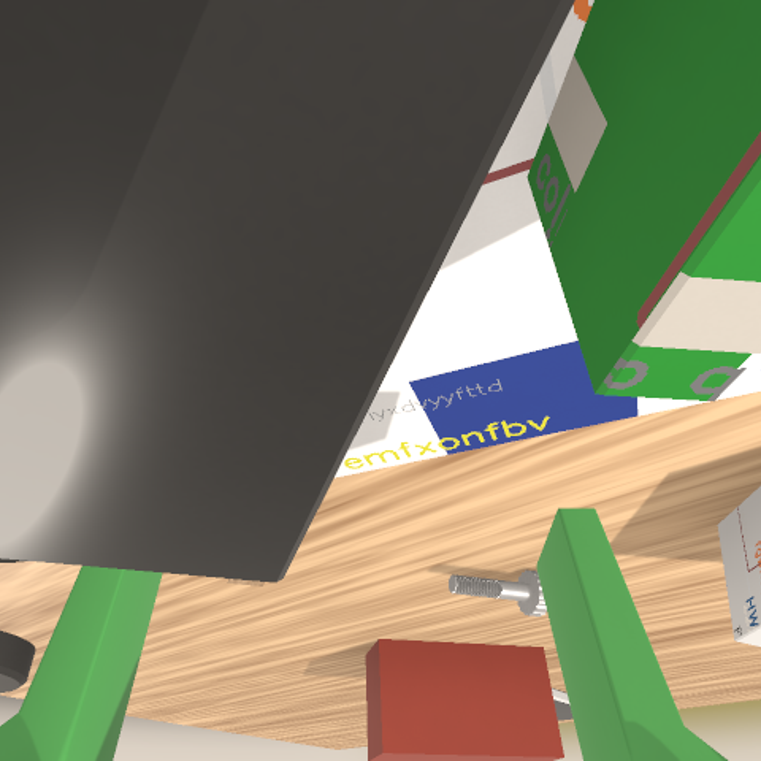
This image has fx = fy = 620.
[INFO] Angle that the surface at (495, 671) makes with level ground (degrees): 90 degrees
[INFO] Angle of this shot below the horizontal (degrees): 38 degrees
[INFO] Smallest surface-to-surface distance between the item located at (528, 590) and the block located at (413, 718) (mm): 107 mm
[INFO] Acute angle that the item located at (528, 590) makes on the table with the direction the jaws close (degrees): 18 degrees
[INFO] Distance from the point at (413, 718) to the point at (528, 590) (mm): 127 mm
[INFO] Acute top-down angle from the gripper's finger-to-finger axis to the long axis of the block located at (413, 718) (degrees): 11 degrees
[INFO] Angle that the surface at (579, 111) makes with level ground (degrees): 90 degrees
